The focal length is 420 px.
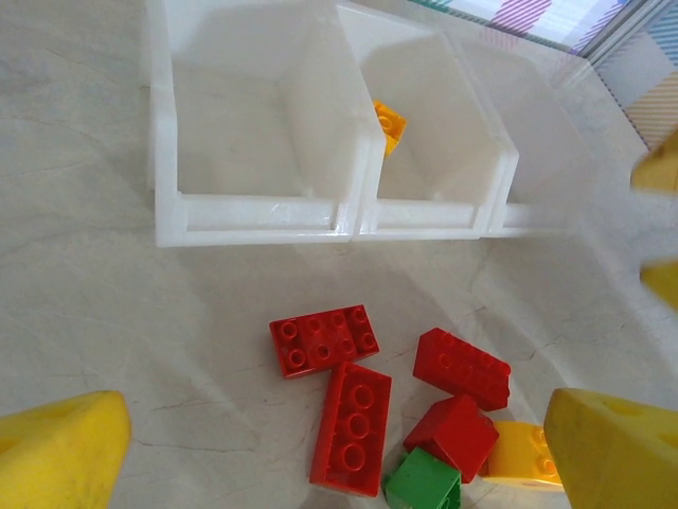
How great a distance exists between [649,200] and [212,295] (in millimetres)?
601

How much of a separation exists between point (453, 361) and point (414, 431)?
5.2 centimetres

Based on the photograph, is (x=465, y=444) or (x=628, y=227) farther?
(x=628, y=227)

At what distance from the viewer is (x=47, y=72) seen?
10.70 inches

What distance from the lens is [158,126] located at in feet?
0.65

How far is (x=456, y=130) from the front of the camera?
0.34m

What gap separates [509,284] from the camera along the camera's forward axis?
36.0cm

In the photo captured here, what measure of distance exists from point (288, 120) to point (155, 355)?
0.689 ft

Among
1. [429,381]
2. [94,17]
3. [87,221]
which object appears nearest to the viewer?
[87,221]

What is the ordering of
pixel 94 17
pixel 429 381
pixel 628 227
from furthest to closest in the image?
pixel 628 227 → pixel 94 17 → pixel 429 381

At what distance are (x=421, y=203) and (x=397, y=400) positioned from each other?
5.26 inches

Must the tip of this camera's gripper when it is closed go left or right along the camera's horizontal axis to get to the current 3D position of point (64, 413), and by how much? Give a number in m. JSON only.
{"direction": "left", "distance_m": 0.052}

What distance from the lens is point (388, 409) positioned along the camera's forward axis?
0.23 metres

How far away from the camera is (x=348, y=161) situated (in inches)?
10.01

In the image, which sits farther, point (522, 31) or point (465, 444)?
point (522, 31)

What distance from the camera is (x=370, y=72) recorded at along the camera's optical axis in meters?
0.37

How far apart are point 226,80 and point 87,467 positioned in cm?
31.4

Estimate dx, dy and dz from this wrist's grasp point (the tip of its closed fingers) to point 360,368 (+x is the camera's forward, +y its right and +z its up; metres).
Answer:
(0.148, 0.015, -0.030)

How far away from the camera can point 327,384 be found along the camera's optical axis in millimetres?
251

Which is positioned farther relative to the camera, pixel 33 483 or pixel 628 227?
pixel 628 227

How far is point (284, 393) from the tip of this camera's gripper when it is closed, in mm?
154

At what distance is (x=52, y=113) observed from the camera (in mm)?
260

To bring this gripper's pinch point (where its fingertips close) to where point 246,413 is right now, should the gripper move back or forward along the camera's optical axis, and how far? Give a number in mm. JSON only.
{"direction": "forward", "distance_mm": 132}

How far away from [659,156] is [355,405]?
20.7 cm

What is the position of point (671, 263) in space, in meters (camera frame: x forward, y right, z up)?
(0.181, 0.149, -0.003)

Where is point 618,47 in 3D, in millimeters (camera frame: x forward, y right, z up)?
(720, 499, 365)

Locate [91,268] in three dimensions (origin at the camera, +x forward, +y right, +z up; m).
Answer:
(0.226, -0.132, -0.007)
